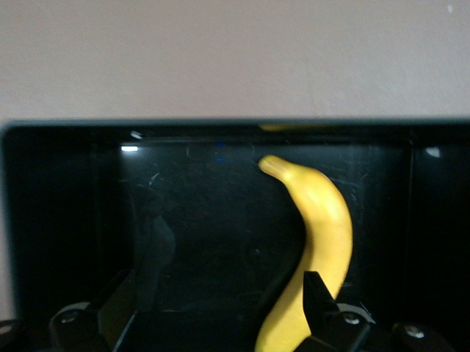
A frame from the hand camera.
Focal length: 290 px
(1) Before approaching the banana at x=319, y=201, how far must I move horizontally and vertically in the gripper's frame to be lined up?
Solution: 7.8 centimetres right, 3.7 centimetres up.
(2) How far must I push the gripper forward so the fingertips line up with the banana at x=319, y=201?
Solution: About 7.7 centimetres.
